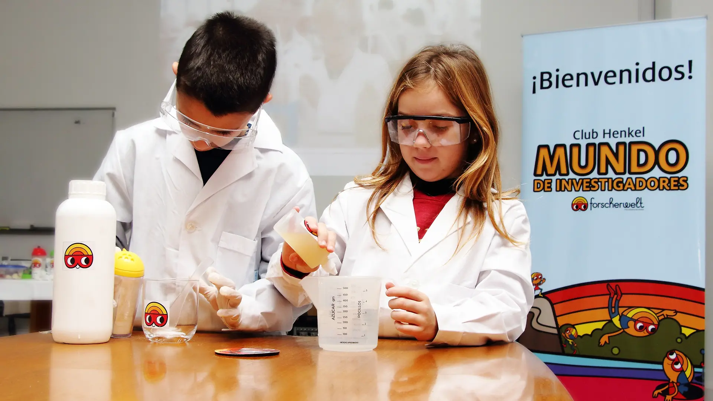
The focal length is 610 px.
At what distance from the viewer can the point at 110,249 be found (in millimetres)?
1161

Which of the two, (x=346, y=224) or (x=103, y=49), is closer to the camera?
(x=346, y=224)

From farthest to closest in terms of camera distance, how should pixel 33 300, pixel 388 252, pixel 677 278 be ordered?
pixel 33 300 > pixel 677 278 > pixel 388 252

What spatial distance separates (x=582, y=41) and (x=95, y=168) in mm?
3396

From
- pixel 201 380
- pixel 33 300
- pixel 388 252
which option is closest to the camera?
pixel 201 380

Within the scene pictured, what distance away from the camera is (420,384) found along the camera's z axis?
843 mm

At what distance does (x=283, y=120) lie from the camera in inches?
163

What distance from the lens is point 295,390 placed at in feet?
2.56

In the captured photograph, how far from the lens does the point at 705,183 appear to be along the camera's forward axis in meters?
3.48

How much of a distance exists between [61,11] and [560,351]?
4.15m

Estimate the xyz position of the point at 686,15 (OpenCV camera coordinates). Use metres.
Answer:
(2.09, -1.17, 3.85)

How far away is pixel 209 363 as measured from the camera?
3.16 ft

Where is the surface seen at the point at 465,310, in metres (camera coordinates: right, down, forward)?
(0.22, 0.22, 1.24)

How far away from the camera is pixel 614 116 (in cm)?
335

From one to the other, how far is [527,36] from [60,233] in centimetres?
300

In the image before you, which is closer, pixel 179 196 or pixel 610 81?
pixel 179 196

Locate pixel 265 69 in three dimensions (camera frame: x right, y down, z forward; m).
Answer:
(-0.22, -0.32, 1.47)

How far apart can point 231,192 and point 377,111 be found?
256 centimetres

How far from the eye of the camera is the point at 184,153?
64.5 inches

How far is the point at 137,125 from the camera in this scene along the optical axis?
1.78m

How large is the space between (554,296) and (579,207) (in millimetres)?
516

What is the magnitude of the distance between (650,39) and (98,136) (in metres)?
3.67

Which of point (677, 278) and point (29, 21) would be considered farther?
point (29, 21)
